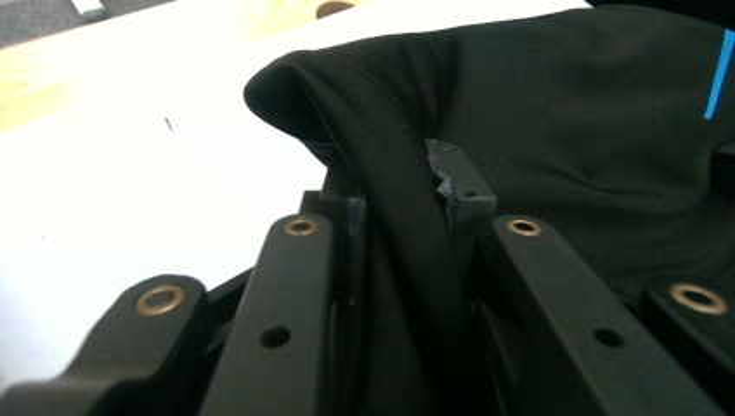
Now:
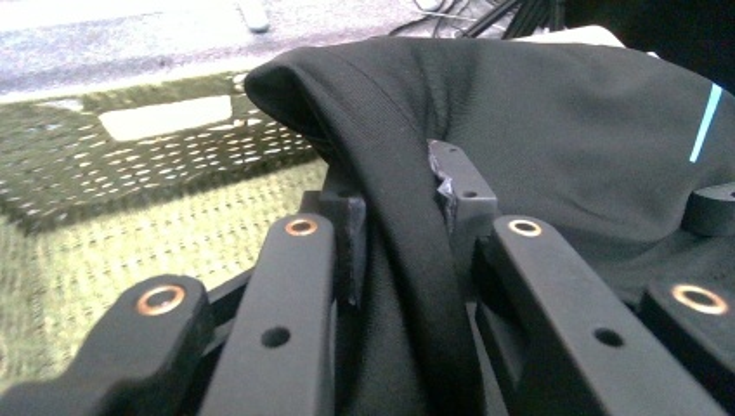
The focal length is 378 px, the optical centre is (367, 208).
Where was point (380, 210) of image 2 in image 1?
moved
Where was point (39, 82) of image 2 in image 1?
out of view
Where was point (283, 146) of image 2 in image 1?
out of view
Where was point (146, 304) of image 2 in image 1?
on the gripper
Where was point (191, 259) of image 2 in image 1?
out of view
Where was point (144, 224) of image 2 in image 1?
out of view
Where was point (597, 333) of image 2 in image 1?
on the gripper
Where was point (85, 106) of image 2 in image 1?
out of view
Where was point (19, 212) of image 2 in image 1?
out of view
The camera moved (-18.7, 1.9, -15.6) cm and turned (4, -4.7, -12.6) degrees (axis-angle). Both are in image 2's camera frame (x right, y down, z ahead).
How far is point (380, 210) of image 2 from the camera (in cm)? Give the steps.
Match in image 1: it moved, so can't triangulate
Estimated depth ≈ 8.9 cm
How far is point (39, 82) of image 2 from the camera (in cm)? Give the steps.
Match in image 1: out of view, so can't triangulate
Estimated depth ≈ 108.9 cm
